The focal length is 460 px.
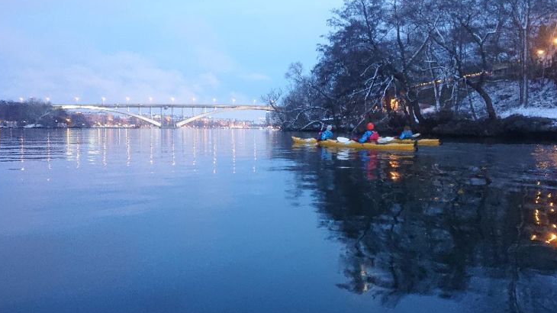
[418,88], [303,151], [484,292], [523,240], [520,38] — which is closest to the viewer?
[484,292]

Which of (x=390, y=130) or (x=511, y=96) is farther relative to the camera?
(x=390, y=130)

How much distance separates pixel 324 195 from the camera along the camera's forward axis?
10.5 meters

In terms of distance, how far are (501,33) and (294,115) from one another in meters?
39.7

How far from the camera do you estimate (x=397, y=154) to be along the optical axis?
21.4 metres

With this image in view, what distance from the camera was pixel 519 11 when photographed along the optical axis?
3278 cm

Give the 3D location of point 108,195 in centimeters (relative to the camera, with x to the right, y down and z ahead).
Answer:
(-402, 91, 1116)

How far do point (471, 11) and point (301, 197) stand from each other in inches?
1093

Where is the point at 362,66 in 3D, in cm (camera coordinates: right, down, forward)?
(723, -773, 3835)

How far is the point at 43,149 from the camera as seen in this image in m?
29.6

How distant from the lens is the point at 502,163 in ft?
53.5

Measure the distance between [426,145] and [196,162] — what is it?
14.0 meters

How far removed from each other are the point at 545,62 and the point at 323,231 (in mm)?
40599

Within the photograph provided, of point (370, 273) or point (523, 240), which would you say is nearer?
point (370, 273)

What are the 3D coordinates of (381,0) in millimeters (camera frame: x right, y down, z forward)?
(8708, -13122, 37507)

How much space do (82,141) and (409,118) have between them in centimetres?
2981

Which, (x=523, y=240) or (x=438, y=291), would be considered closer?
(x=438, y=291)

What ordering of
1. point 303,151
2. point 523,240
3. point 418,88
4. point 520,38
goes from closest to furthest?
1. point 523,240
2. point 303,151
3. point 520,38
4. point 418,88

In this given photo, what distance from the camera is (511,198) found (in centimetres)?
936

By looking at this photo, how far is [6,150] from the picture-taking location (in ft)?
93.1

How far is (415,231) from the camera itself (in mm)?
6910

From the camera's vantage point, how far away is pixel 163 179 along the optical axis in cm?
1418

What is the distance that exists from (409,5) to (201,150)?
20.0 meters
